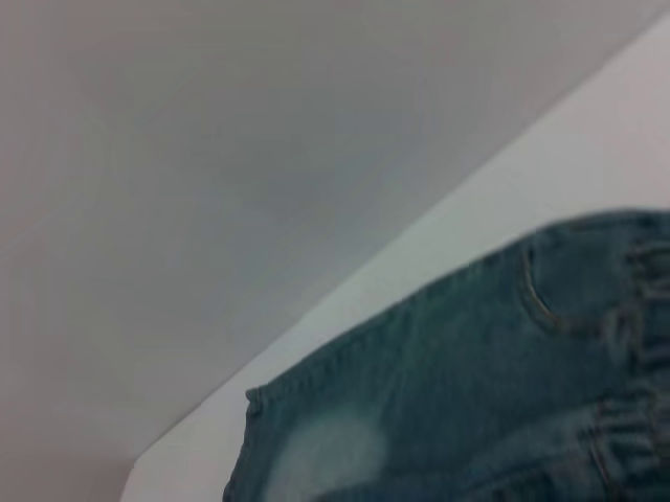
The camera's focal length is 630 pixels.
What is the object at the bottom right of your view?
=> A blue denim garment
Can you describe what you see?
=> A tilted, slightly blurry view shows a piece of blue denim clothing lying on a white surface, with a plain greyish area behind it.
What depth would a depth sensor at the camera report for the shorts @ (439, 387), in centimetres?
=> The shorts @ (439, 387) has a depth from the camera of 41.3 centimetres.
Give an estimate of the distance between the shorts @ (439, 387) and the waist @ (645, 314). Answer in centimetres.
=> The distance of the shorts @ (439, 387) from the waist @ (645, 314) is about 15.2 centimetres.
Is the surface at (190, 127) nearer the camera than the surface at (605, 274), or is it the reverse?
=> Comparing how far the surface at (190, 127) and the surface at (605, 274) are from the camera, the nearer is the surface at (605, 274).
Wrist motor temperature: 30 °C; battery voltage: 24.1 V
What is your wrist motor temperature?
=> 30 °C
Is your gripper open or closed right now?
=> Can't tell, it's not in view
